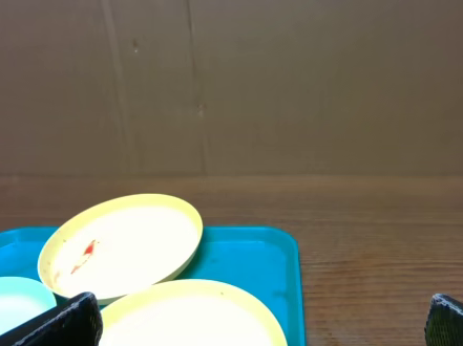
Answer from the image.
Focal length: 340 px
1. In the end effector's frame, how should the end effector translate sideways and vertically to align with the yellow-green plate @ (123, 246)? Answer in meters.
left: 0.174, then down: 0.172
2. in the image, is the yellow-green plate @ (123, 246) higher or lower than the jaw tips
higher
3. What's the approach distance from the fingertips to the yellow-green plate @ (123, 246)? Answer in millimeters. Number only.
281
